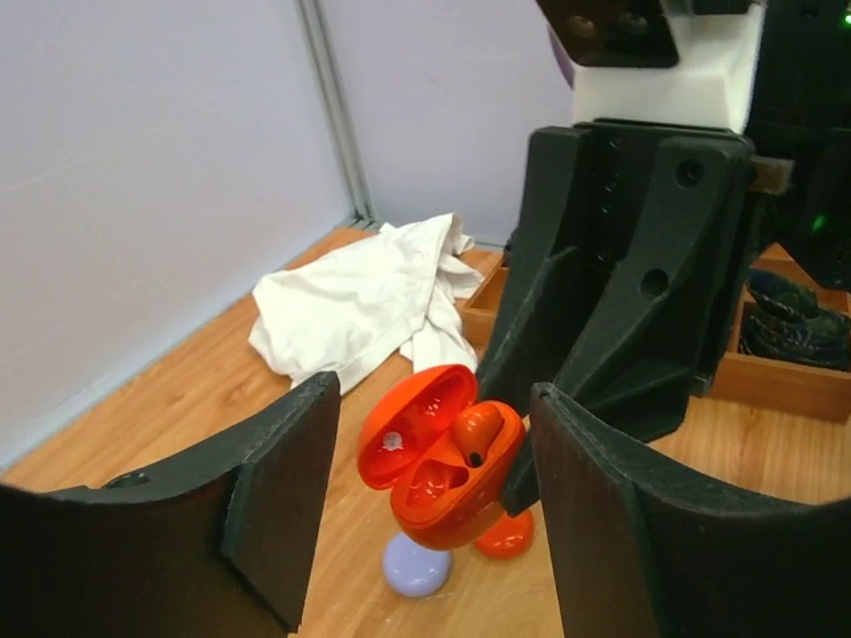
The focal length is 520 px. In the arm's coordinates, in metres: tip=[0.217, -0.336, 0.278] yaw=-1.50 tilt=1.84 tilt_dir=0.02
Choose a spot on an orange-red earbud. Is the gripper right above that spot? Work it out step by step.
Orange-red earbud: pixel (476, 425)
Spot straight below the gripper: (440, 428)
Error right in the picture ≈ 0.012 m
Error up in the picture ≈ -0.004 m
Picture right, in the arm's axes = (cos(yaw), sin(yaw)) = (cos(-1.50), sin(-1.50)) = (0.071, -0.997)
Picture up, in the arm's axes = (-sin(yaw), cos(yaw)) = (0.997, 0.071)
Move = error right × picture right + error up × picture up = 0.012 × (0.071, -0.997) + (-0.004) × (0.997, 0.071) = (-0.003, -0.012) m
New position = tip + move = (0.217, -0.336) + (-0.003, -0.012) = (0.214, -0.348) m
Distance to move = √((-0.003)² + (-0.012)²) = 0.012 m
Lined up (within 0.02 m)? 0.012 < 0.02, so yes
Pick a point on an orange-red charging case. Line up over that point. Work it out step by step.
Orange-red charging case: pixel (444, 501)
Spot straight below the gripper: (440, 428)
Error right in the picture ≈ 0.001 m
Error up in the picture ≈ -0.021 m
Picture right, in the arm's axes = (cos(yaw), sin(yaw)) = (cos(-1.50), sin(-1.50)) = (0.071, -0.997)
Picture up, in the arm's axes = (-sin(yaw), cos(yaw)) = (0.997, 0.071)
Move = error right × picture right + error up × picture up = 0.001 × (0.071, -0.997) + (-0.021) × (0.997, 0.071) = (-0.021, -0.002) m
New position = tip + move = (0.217, -0.336) + (-0.021, -0.002) = (0.196, -0.338) m
Distance to move = √((-0.021)² + (-0.002)²) = 0.021 m
Lined up before moving (within 0.02 m)? 0.021 ≥ 0.02, so no
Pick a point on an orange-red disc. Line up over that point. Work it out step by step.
Orange-red disc: pixel (507, 538)
Spot straight below the gripper: (440, 428)
Error right in the picture ≈ 0.010 m
Error up in the picture ≈ 0.106 m (measured in the arm's xy plane; from this camera angle, the point appears below the landing spot)
Picture right, in the arm's axes = (cos(yaw), sin(yaw)) = (cos(-1.50), sin(-1.50)) = (0.071, -0.997)
Picture up, in the arm's axes = (-sin(yaw), cos(yaw)) = (0.997, 0.071)
Move = error right × picture right + error up × picture up = 0.010 × (0.071, -0.997) + 0.106 × (0.997, 0.071) = (0.106, -0.002) m
New position = tip + move = (0.217, -0.336) + (0.106, -0.002) = (0.323, -0.338) m
Distance to move = √(0.106² + (-0.002)²) = 0.106 m
Lined up before moving (within 0.02 m)? 0.106 ≥ 0.02, so no
